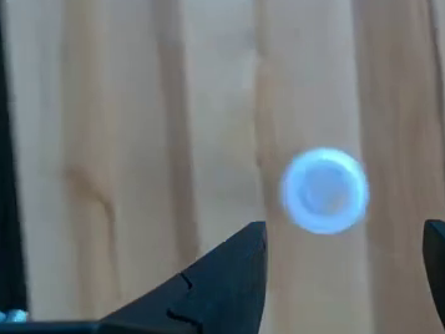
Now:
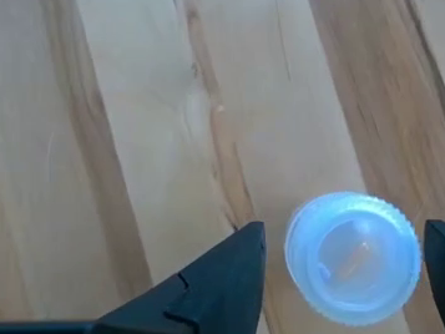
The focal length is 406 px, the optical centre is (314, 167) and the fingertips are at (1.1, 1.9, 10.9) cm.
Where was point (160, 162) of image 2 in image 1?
[216, 104]
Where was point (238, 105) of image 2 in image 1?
[280, 70]
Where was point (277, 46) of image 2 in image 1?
[318, 28]
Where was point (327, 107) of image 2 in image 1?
[346, 87]
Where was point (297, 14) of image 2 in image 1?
[339, 4]
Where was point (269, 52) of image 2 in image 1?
[311, 32]
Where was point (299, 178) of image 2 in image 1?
[314, 138]
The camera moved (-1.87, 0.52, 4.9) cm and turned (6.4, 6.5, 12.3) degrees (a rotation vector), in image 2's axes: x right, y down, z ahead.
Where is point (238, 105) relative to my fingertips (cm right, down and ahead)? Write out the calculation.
Match in image 1: (280, 70)
Lens distortion: small
Without the rotation = (280, 70) rotated by (-6.4, -6.5, -12.3) degrees = (219, 130)
Parallax in y = 130 - 105 = 25 px
Pixels from centre = 130 - 167 = -37 px
Depth = (focal length * move down - pixels from centre * move ahead) / parallax = (406 * 0.52 - (-37) * 4.9) / 25 = (211.12 - (-181.3)) / 25 = 392.42 / 25 = 15.7 cm
Right of the camera = (x - centre x) * depth / focal length = (238 - 314) * 15.7 / 406 = -2.9 cm
Down from the camera = (y - centre y) * depth / focal length = (105 - 167) * 15.7 / 406 = -2.4 cm
From the fingertips = (right, down, depth) - fingertips = (-2.9, -2.4, 15.7) - (1.1, 1.9, 10.9) = (-4.0, -4.3, 4.8) cm
Would the fingertips close on that exact spot? no
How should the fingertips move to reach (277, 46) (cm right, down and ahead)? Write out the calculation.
Match in image 1: (318, 28)
Lens distortion: small
Without the rotation = (318, 28) rotated by (-6.4, -6.5, -12.3) degrees = (248, 83)
Parallax in y = 83 - 46 = 37 px
Pixels from centre = 83 - 167 = -84 px
Depth = (focal length * move down - pixels from centre * move ahead) / parallax = (406 * 0.52 - (-84) * 4.9) / 37 = (211.12 - (-411.6)) / 37 = 622.72 / 37 = 16.8 cm
Right of the camera = (x - centre x) * depth / focal length = (277 - 314) * 16.8 / 406 = -1.5 cm
Down from the camera = (y - centre y) * depth / focal length = (46 - 167) * 16.8 / 406 = -5.0 cm
From the fingertips = (right, down, depth) - fingertips = (-1.5, -5.0, 16.8) - (1.1, 1.9, 10.9) = (-2.6, -6.9, 5.9) cm
Would the fingertips close on that exact spot? no
